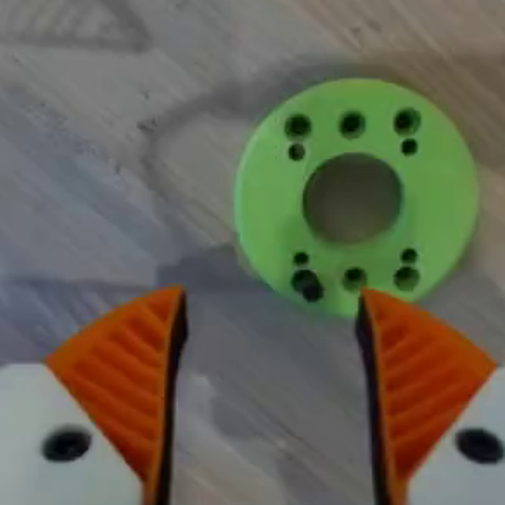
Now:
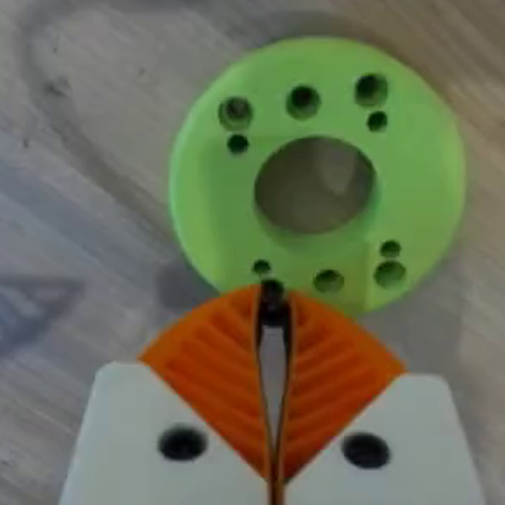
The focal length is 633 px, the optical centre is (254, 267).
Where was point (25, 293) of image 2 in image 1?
[102, 296]
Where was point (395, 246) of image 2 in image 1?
[413, 254]
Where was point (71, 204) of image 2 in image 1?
[149, 221]
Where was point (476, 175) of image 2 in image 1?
[485, 203]
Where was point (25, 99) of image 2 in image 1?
[120, 135]
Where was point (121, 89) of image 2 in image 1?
[196, 128]
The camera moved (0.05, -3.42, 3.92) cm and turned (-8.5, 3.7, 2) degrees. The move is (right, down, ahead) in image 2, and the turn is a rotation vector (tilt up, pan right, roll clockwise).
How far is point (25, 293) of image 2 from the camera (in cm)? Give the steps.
In image 1: (102, 296)
Lens distortion: small
With the camera's turn undone = (102, 296) rotated by (8.5, -3.7, -2) degrees = (57, 208)
Disparity in y = 208 - 293 = -85 px
Pixels from centre = 208 - 267 = -59 px
Depth = (focal length * move down - pixels from centre * move ahead) / disparity = (633 * (-3.42) - (-59) * 3.92) / (-85) = (-2164.86 - (-231.28)) / (-85) = -1933.58 / (-85) = 22.7 cm
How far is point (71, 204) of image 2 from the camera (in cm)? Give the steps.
In image 1: (149, 221)
Lens distortion: small
With the camera's turn undone = (149, 221) rotated by (8.5, -3.7, -2) degrees = (100, 128)
Disparity in y = 128 - 204 = -76 px
Pixels from centre = 128 - 267 = -139 px
Depth = (focal length * move down - pixels from centre * move ahead) / disparity = (633 * (-3.42) - (-139) * 3.92) / (-76) = (-2164.86 - (-544.88)) / (-76) = -1619.98 / (-76) = 21.3 cm
